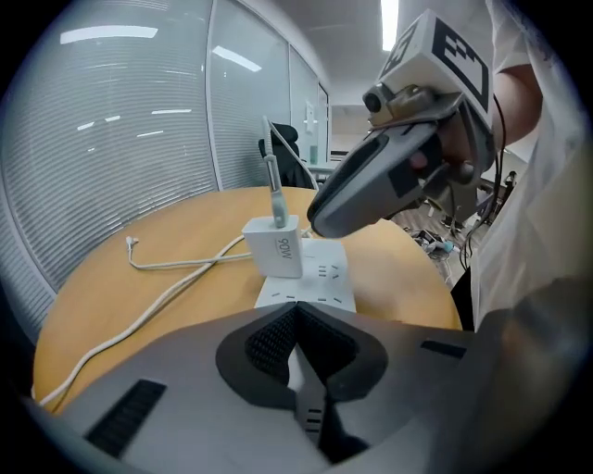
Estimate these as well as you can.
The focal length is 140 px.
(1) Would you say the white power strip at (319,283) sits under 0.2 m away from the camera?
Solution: Yes.
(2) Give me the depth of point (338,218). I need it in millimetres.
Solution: Approximately 88 mm.
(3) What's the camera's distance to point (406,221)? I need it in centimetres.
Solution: Approximately 204.2 cm.
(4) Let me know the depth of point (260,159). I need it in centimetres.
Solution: Approximately 110.8 cm.
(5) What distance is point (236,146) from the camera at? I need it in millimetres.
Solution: Approximately 851 mm.
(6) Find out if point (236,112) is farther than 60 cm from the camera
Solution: Yes.
